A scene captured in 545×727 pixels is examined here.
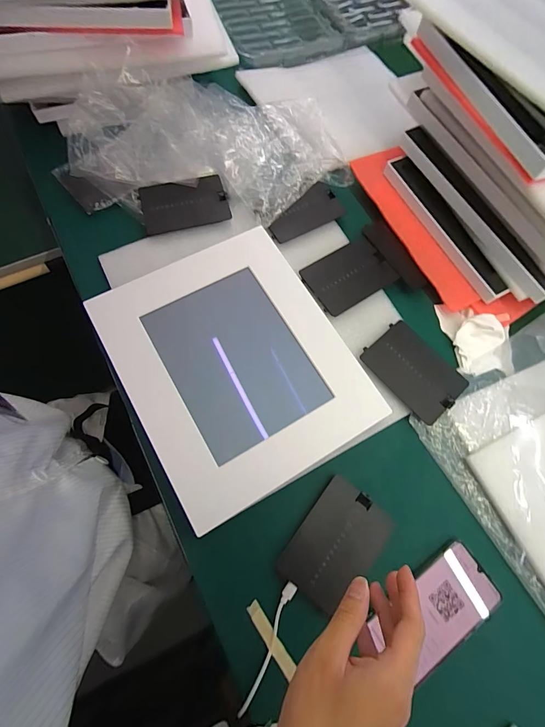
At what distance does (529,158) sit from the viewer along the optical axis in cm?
34.9

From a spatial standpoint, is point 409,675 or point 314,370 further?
point 314,370

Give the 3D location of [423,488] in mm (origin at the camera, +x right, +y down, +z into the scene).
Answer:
(176, 145, 404)

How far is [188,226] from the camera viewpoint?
0.494 meters

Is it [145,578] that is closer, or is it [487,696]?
[487,696]

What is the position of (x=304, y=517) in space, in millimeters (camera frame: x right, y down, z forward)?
(36, 172, 386)

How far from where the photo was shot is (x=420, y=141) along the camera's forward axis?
0.498 m

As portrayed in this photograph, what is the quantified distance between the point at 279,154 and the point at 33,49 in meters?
0.328

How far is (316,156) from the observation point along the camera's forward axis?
500mm

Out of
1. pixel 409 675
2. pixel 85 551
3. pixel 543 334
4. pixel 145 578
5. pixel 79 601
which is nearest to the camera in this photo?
pixel 409 675

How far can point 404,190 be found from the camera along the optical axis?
1.685ft

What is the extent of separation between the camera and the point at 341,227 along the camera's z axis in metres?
0.507

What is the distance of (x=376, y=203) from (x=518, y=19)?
231 mm

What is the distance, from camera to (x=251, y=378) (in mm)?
415

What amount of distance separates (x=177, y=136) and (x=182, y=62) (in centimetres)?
9.1

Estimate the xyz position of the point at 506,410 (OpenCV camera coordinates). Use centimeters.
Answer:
(29.4, 5.9, 43.6)

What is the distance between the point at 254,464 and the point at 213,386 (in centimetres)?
10.4

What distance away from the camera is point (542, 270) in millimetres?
430

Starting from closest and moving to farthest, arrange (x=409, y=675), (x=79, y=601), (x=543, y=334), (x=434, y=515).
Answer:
(x=409, y=675) < (x=79, y=601) < (x=434, y=515) < (x=543, y=334)

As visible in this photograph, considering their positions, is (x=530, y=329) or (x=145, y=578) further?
(x=145, y=578)

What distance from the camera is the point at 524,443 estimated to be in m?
0.421

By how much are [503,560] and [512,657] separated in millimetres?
87

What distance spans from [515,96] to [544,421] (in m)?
0.364
